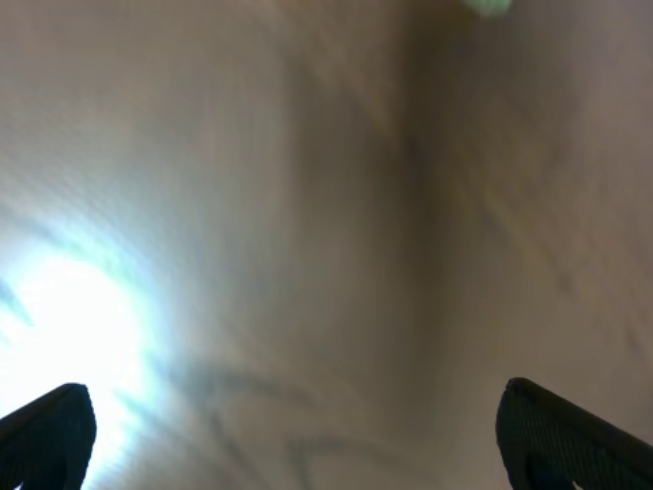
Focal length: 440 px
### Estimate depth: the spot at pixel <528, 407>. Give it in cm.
8.2 cm

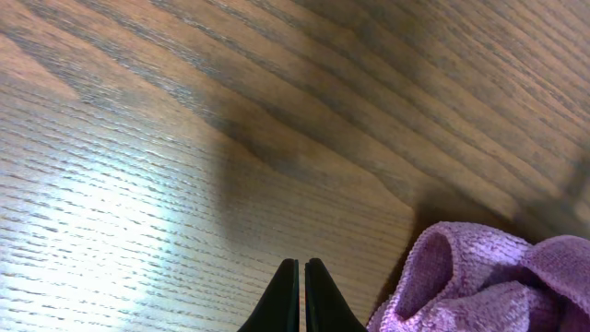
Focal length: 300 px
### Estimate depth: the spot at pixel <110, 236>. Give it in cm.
12.1 cm

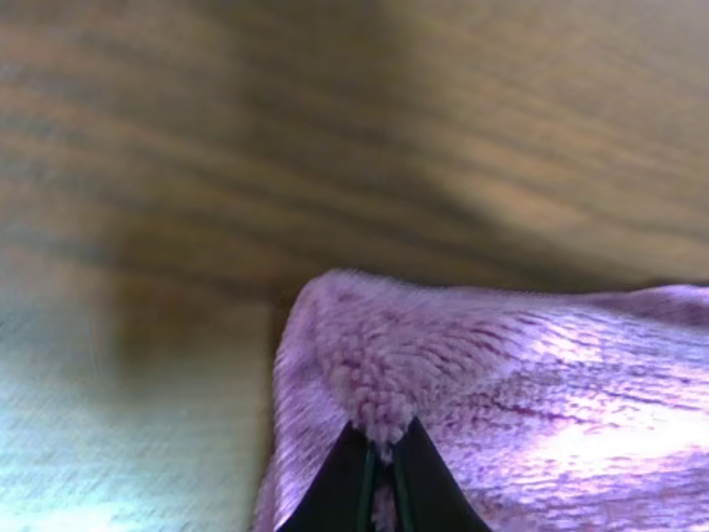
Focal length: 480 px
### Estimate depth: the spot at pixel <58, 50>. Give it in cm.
11.0 cm

